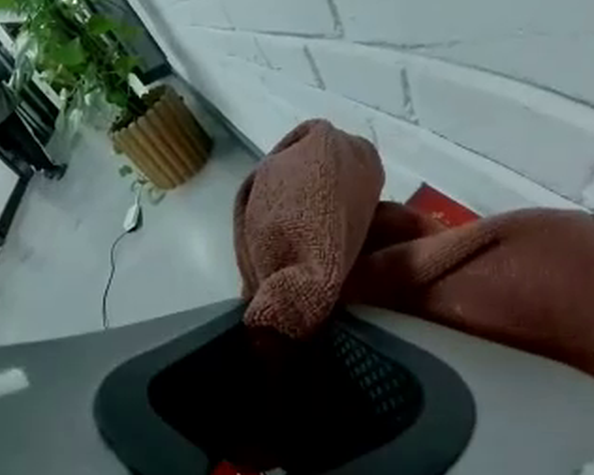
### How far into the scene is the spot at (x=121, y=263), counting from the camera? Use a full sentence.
Looking through the camera, the spot at (x=121, y=263) is about 1.208 meters away.

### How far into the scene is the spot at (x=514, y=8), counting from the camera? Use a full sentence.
Looking through the camera, the spot at (x=514, y=8) is about 0.070 meters away.

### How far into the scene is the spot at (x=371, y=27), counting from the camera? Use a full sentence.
Looking through the camera, the spot at (x=371, y=27) is about 0.141 meters away.

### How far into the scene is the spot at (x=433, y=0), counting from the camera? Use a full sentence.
Looking through the camera, the spot at (x=433, y=0) is about 0.095 meters away.

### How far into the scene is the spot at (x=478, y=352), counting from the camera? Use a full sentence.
Looking through the camera, the spot at (x=478, y=352) is about 0.072 meters away.

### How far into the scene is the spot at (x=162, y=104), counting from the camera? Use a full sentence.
Looking through the camera, the spot at (x=162, y=104) is about 1.079 meters away.

